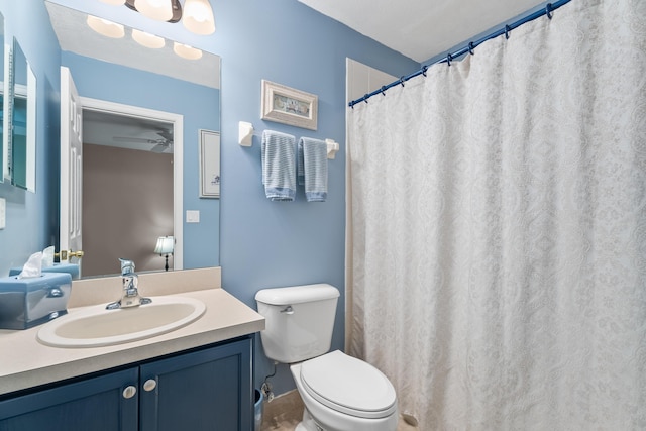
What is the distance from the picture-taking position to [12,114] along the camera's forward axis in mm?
878

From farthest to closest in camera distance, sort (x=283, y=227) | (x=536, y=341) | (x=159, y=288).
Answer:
(x=283, y=227) > (x=159, y=288) > (x=536, y=341)

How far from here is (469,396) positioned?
1215 mm

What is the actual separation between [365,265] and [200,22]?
152cm

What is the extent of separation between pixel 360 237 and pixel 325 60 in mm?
1150

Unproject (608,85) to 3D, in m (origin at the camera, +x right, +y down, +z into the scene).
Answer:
(0.90, -0.41, 0.89)

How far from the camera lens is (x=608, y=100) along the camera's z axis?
0.89 metres

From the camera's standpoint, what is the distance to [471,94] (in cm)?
124

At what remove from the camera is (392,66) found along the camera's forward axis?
210 centimetres

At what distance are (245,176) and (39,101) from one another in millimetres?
799

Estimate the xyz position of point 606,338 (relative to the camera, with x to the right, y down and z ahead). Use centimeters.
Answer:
(89, 39, 88)

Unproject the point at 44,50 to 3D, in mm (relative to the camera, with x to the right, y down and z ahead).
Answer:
(-1029, -609, 1038)

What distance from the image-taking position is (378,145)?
172 centimetres

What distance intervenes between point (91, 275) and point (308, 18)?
1743mm

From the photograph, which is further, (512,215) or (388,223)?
(388,223)

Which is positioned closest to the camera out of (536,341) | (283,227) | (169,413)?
(169,413)

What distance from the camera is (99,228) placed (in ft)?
3.83

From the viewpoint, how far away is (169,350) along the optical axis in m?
0.82

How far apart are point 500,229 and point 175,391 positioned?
1.30 metres

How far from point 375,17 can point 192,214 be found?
1.62 m

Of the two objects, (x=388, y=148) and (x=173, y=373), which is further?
(x=388, y=148)

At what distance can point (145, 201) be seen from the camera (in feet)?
4.08

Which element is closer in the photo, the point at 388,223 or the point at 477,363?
the point at 477,363
